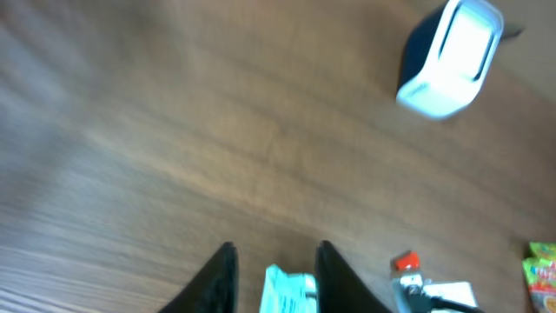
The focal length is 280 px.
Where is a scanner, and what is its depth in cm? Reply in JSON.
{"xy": [452, 56], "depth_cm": 33.9}
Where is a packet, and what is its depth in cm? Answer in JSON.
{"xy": [291, 294], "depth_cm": 25.8}
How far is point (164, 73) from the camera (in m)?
0.284
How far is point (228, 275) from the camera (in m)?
0.079
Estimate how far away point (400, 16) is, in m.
0.428
